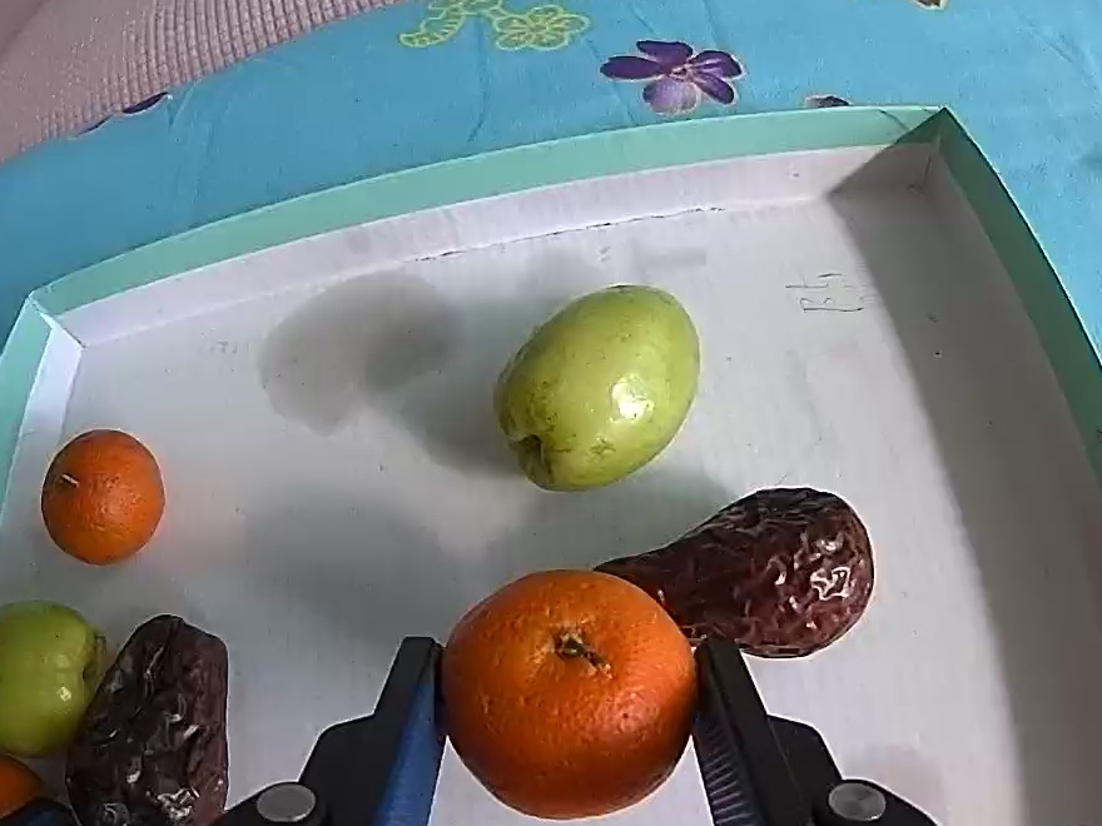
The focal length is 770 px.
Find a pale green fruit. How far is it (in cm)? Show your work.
Pixel: (602, 389)
Edges: (507, 442), (698, 332)
Size in the image = sqrt((698 - 507)^2 + (442 - 332)^2) = 220 px
Real size ≈ 4.6 cm
Depth = focal length * real size / size in the image = 770 * 4.6 / 220 = 16.1 cm
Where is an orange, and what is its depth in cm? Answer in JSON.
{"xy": [569, 691], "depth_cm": 10.2}
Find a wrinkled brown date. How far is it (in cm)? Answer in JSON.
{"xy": [765, 572], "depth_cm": 13.1}
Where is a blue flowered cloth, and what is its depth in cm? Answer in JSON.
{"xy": [1003, 16], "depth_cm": 24.5}
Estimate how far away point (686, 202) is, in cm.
20.9
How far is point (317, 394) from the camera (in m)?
0.201
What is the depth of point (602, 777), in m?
0.101
